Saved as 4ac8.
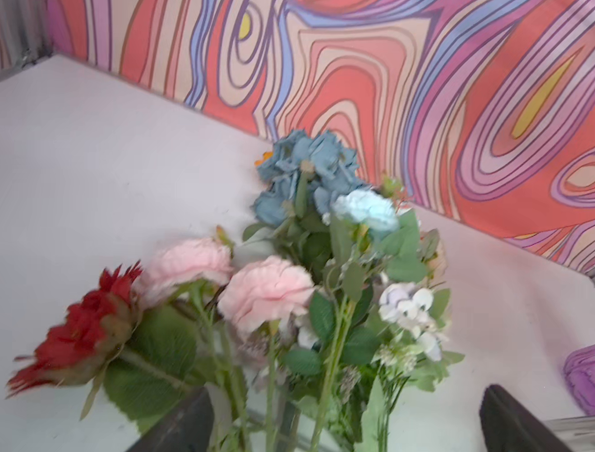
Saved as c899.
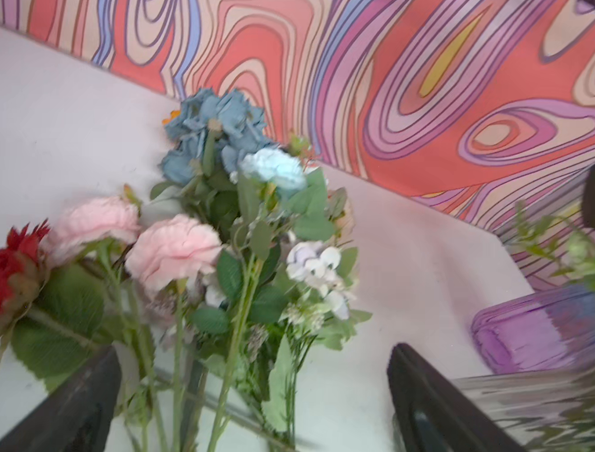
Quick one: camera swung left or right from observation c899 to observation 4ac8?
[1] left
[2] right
1
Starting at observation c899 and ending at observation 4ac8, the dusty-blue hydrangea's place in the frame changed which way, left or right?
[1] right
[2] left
1
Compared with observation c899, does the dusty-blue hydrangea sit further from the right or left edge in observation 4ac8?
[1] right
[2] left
2
